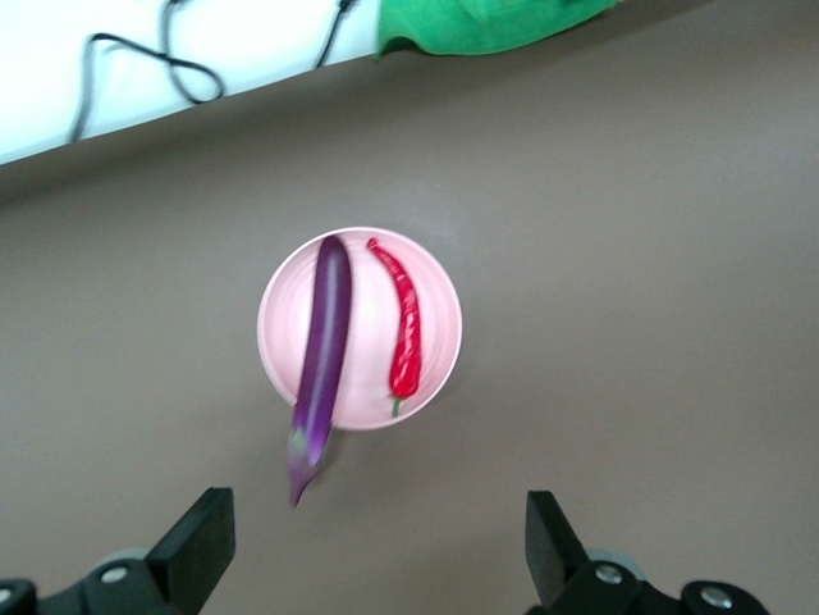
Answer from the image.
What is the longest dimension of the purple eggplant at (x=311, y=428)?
Approx. 24.4 centimetres.
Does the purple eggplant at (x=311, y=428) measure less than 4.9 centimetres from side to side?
Yes.
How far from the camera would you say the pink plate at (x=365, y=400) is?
Approx. 50.4 centimetres.
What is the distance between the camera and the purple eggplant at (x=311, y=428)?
Approx. 45.6 centimetres.
